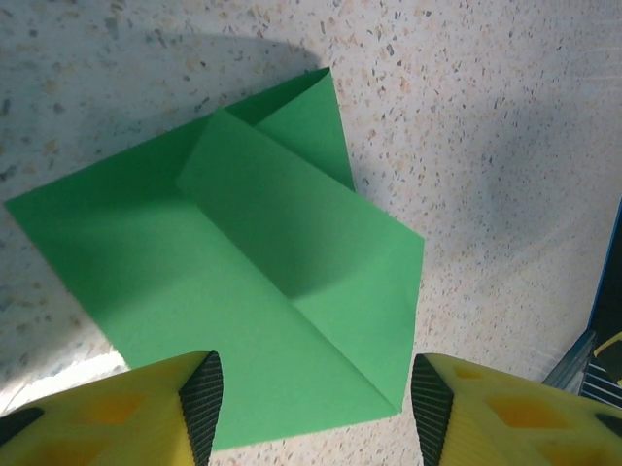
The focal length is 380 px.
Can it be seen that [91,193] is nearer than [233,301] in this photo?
Yes

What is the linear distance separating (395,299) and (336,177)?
52 mm

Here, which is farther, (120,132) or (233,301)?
(233,301)

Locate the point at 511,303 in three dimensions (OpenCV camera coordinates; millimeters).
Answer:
(167, 59, 312)

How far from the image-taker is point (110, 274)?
100 millimetres

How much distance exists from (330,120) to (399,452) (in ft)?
0.72

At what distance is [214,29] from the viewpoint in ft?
0.33

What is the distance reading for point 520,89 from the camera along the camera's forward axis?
0.747ft

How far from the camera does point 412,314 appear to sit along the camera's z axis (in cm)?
16.1

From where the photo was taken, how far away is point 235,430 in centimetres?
14.3

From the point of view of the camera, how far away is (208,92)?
10.5cm

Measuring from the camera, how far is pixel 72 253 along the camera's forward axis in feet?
0.30

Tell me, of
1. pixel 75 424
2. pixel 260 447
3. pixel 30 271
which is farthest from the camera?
pixel 260 447

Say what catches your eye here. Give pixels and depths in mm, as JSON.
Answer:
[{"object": "folded paper", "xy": [243, 272], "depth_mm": 125}]

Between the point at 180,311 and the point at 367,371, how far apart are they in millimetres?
89

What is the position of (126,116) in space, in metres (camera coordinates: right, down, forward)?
(-0.046, -0.029, 0.093)

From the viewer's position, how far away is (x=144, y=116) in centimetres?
9.6

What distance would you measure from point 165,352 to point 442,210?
15.2 cm
